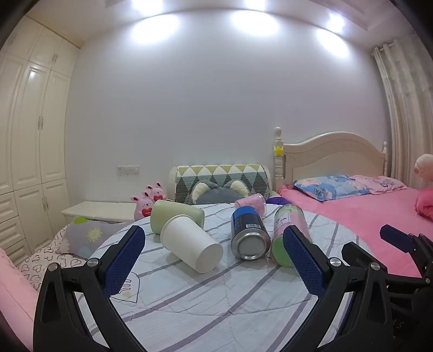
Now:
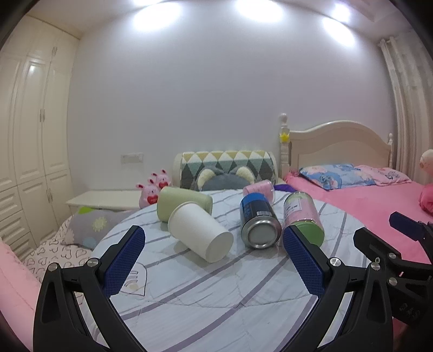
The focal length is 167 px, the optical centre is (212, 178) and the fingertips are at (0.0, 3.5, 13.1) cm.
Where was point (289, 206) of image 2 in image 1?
[279, 218]
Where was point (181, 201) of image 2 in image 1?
[173, 214]
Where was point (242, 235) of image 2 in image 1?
[232, 247]
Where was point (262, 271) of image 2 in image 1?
[251, 281]
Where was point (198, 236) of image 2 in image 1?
[188, 248]
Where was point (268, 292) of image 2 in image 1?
[256, 301]
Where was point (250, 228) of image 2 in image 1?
[240, 240]
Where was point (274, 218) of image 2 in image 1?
[263, 231]
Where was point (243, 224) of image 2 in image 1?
[233, 236]
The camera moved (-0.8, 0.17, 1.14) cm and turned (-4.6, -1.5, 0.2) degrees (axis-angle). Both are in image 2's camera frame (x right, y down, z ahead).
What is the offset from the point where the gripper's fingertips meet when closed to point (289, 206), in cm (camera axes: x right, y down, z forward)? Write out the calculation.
Match in image 1: (279, 218)
Lens distortion: small
Corrected for the turn = (279, 218) rotated by (4.6, 1.5, -0.2) degrees = (283, 204)
Disparity in x = 283 - 289 = -6 px, too small to triangulate
Depth ~ 26.7 cm
Right of the camera ~ 13.4 cm
Down from the camera ~ 4.9 cm
From the fingertips = (right, down, depth) - fingertips = (13.4, 4.9, 26.7) - (0.0, 3.5, 13.1) = (13.4, 1.4, 13.6) cm
Would closing now pinch that exact spot? no
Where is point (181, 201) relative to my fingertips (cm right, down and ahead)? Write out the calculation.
Match in image 1: (173, 214)
Lens distortion: small
Corrected for the turn = (173, 214) rotated by (4.6, 1.5, -0.2) degrees = (178, 200)
Disparity in x = 178 - 181 = -3 px, too small to triangulate
Depth ~ 32.1 cm
Right of the camera ~ -6.1 cm
Down from the camera ~ 4.6 cm
From the fingertips = (right, down, depth) - fingertips = (-6.1, 4.6, 32.1) - (0.0, 3.5, 13.1) = (-6.1, 1.1, 19.0) cm
Would closing now pinch that exact spot? no
